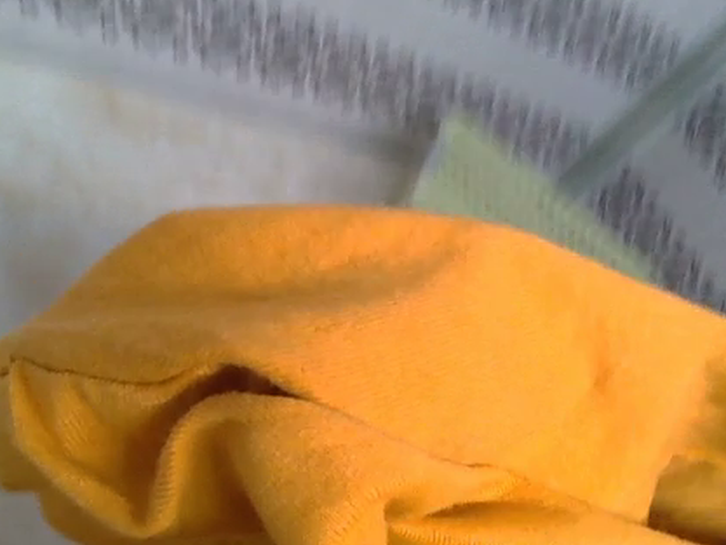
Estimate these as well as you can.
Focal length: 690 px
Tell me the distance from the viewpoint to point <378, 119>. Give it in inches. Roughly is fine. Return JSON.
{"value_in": 28}
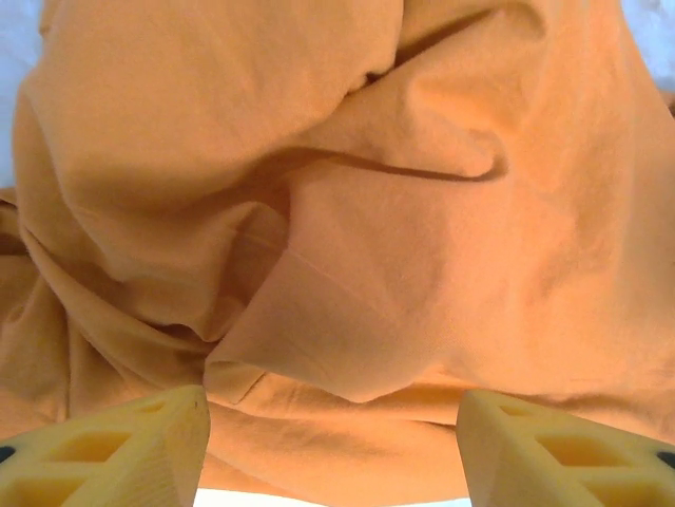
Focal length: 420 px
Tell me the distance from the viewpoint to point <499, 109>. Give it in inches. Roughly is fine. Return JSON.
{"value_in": 7}
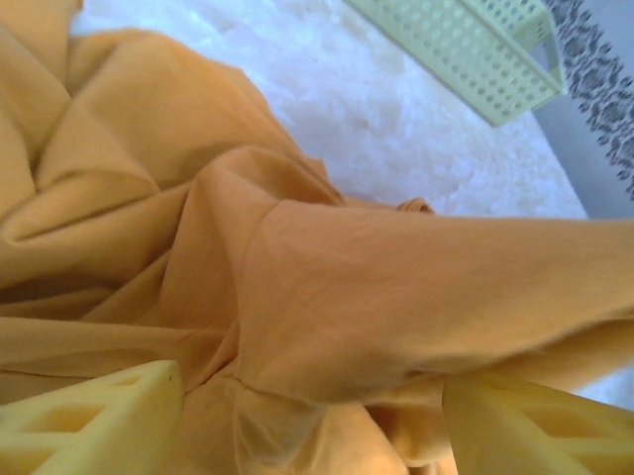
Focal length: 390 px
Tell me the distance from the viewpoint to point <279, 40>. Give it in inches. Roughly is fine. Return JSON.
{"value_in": 13}
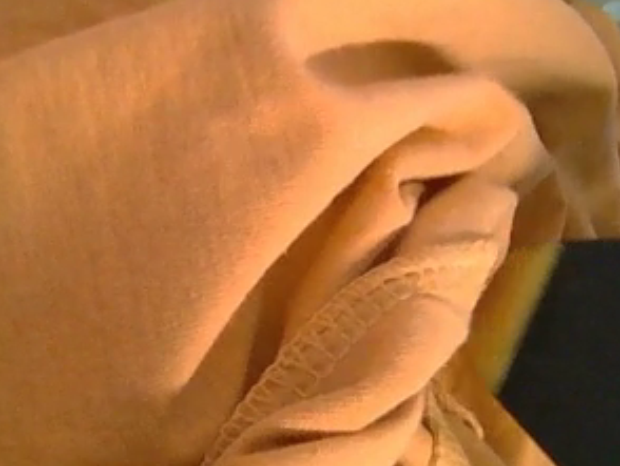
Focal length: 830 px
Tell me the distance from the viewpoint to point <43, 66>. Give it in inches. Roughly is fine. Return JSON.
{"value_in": 5}
